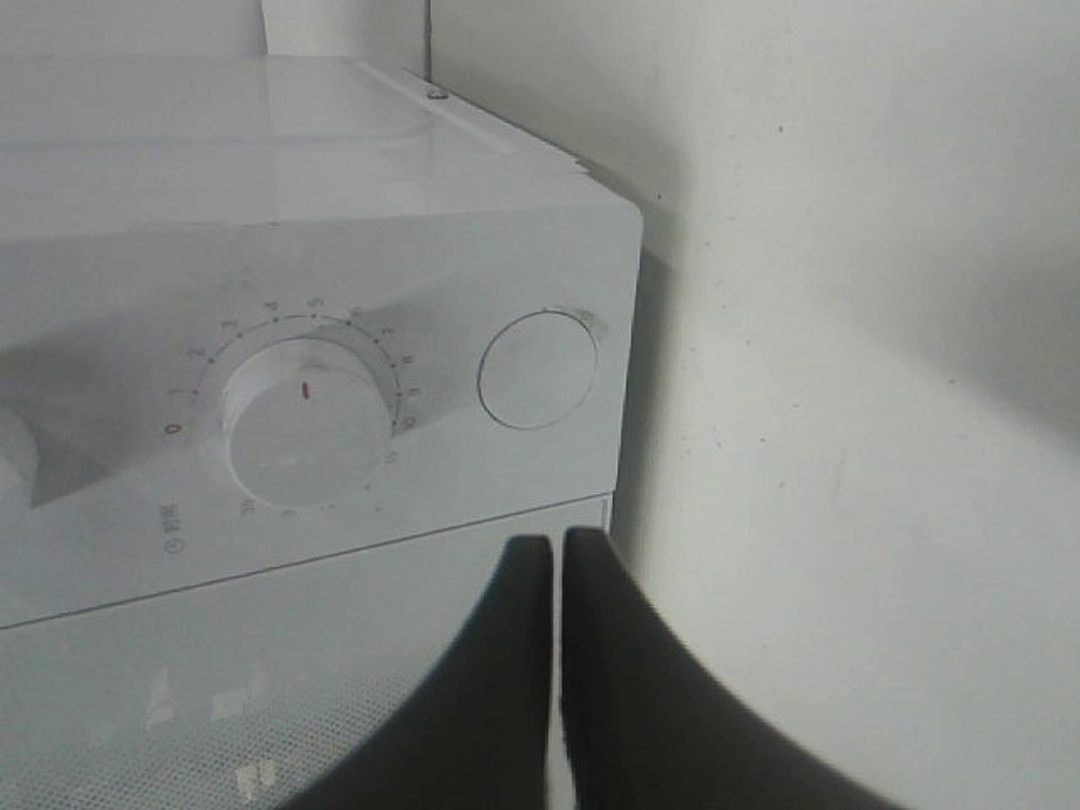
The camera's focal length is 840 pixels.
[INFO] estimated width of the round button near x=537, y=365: 36 mm
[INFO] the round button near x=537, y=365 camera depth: 229 mm
